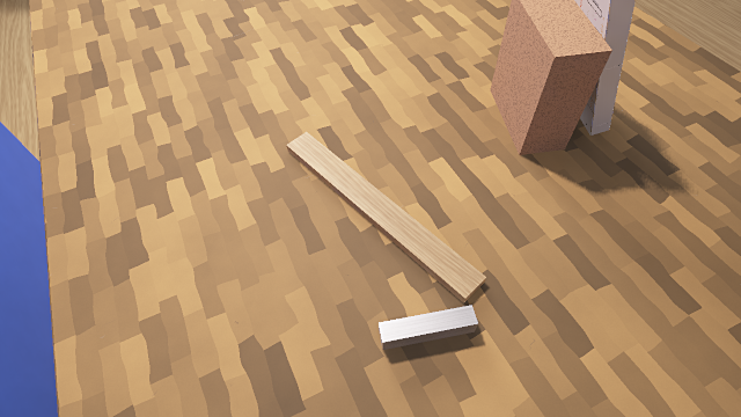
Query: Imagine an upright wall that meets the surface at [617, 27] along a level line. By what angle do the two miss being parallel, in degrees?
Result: 0
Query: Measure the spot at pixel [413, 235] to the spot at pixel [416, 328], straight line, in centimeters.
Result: 7.4
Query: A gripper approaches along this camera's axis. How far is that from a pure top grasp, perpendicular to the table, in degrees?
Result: 35
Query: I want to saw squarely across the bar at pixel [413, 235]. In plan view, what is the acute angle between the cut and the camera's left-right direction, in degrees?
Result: 41
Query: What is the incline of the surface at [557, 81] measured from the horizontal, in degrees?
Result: 90
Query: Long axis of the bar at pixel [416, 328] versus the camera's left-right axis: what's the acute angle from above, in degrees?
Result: 10
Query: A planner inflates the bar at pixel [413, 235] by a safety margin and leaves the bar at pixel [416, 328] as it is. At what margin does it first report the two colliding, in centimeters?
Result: 0.8
